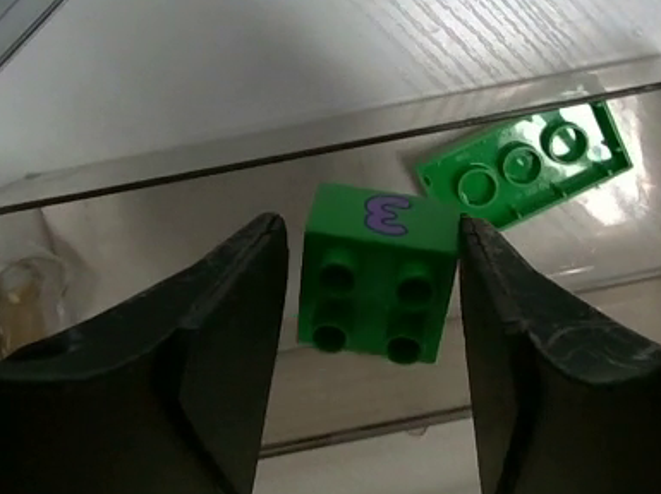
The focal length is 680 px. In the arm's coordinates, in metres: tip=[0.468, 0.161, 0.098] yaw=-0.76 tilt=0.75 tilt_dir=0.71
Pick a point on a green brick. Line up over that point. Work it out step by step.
Green brick: pixel (380, 256)
Spot straight below the gripper: (371, 231)
Error right in the picture ≈ 0.001 m
Error up in the picture ≈ -0.003 m
Picture right, in the arm's axes = (cos(yaw), sin(yaw)) = (cos(-0.76), sin(-0.76)) = (0.725, -0.689)
Picture up, in the arm's axes = (-sin(yaw), cos(yaw)) = (0.689, 0.725)
Move = error right · picture right + error up · picture up = 0.001 · (0.725, -0.689) + (-0.003) · (0.689, 0.725) = (-0.001, -0.003) m
Goal = tip + move = (0.468, 0.161) + (-0.001, -0.003) = (0.467, 0.158) m
Length of the move = √((-0.001)² + (-0.003)²) = 0.003 m
Lined up before the move (within 0.02 m)? 0.003 < 0.02, so yes
